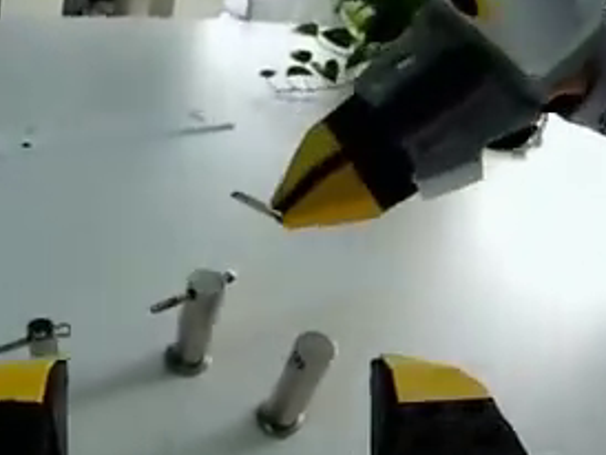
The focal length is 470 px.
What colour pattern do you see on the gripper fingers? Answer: Yellow and black
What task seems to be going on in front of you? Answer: A robot gripper seems to be fitting small metal pins into upright metal posts.
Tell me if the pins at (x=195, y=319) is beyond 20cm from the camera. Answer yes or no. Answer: Yes.
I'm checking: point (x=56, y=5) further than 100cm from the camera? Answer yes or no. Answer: Yes.
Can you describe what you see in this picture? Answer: A yellow and black gripper holds a thin metal piece above a pale table with two silvery metal posts, while another gripper's fingers show at the bottom edge and a green leafy plant sits in the background.
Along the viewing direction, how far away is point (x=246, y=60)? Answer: 87.4cm.
